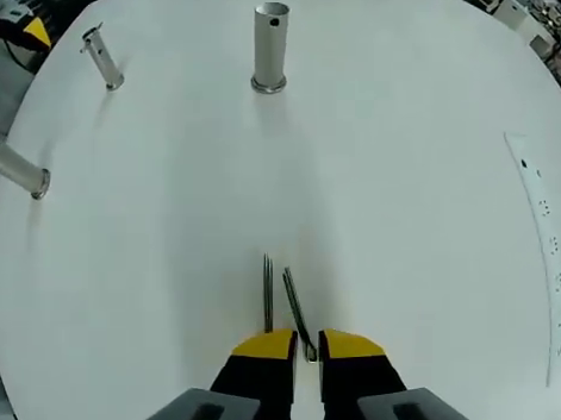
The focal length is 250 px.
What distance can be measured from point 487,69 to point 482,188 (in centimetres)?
23.0

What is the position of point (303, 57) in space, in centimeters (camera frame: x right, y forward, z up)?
(1.7, 18.2, 12.7)

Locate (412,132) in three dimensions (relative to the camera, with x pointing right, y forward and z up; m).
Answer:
(0.098, 0.165, 0.059)

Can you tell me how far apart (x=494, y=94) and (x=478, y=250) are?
221 millimetres

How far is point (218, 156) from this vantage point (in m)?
0.15

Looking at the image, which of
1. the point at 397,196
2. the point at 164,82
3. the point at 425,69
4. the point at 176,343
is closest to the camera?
the point at 176,343

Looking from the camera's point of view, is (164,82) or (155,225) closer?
(155,225)

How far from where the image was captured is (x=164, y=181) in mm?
143

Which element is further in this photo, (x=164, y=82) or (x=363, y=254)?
(x=164, y=82)

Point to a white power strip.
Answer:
(535,215)

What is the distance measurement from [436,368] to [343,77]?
220mm

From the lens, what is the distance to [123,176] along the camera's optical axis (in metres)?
0.14

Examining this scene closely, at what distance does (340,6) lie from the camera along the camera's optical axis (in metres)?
0.22

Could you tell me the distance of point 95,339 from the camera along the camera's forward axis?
109 mm

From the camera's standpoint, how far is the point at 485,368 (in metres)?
0.11

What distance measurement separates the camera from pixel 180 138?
0.15 meters

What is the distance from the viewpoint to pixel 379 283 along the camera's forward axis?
0.427 feet

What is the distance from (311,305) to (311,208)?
0.175ft
